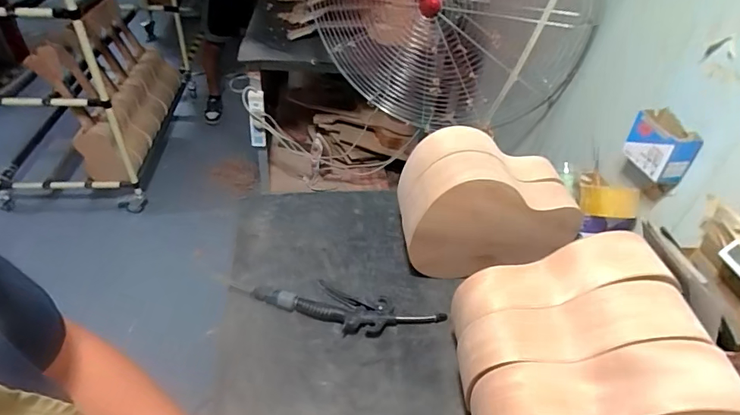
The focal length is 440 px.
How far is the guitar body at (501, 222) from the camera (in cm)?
78.1
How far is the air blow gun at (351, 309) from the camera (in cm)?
73.9
